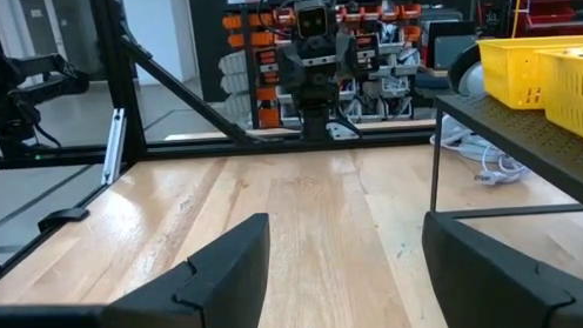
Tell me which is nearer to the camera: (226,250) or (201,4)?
(226,250)

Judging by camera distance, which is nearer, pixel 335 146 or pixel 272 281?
pixel 272 281

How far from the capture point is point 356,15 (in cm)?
218.7

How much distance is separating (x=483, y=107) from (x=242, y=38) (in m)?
2.56

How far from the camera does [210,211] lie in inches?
21.39

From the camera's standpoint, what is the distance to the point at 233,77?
9.508 ft

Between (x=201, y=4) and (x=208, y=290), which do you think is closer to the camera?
(x=208, y=290)

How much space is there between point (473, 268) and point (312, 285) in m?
0.31

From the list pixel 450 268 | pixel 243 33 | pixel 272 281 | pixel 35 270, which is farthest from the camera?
pixel 243 33

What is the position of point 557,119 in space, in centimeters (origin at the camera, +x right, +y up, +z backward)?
(20.8, 3.5, -28.3)

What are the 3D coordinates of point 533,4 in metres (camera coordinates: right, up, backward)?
(2.392, 1.584, -3.602)

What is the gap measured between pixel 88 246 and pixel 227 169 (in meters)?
0.27

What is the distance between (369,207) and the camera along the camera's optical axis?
1.683 feet

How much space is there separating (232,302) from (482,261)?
0.163 ft

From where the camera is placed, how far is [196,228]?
0.49 meters

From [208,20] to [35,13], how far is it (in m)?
1.90

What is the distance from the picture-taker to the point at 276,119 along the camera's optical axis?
2.85 meters

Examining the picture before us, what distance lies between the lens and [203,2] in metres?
4.32

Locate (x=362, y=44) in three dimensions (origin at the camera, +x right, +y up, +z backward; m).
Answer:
(0.426, 0.717, -2.240)

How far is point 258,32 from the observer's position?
102.78 inches

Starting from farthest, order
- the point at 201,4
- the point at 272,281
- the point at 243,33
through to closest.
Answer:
1. the point at 201,4
2. the point at 243,33
3. the point at 272,281

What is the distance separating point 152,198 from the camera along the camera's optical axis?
600mm

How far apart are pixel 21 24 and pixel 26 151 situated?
462.3 cm
